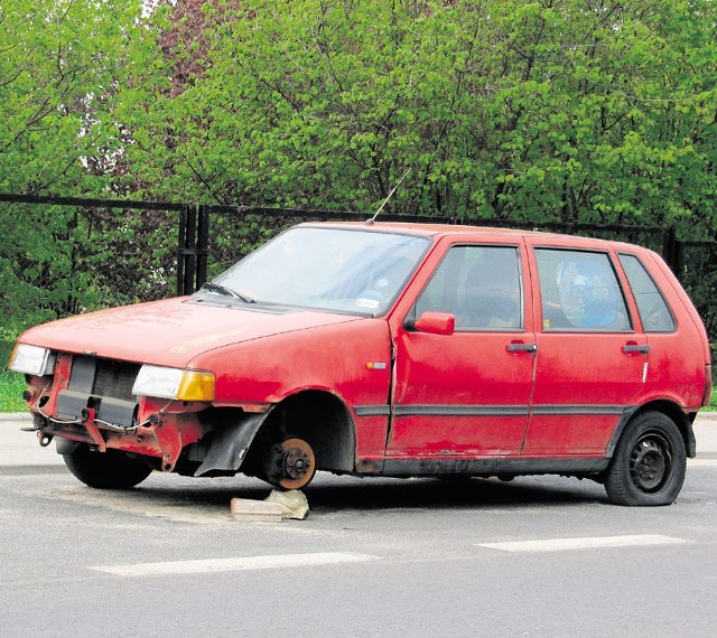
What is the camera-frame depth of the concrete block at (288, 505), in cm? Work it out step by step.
Opposite edges: (265, 500), (307, 500)
Physical size across the view ≈ 23.5 cm
Size in pixels = 307 − 265 = 42 px
Focal length ≈ 1780 px
Distance = focal length × physical size / size in pixels = 1780 × 23.5 / 42 = 996.0 cm
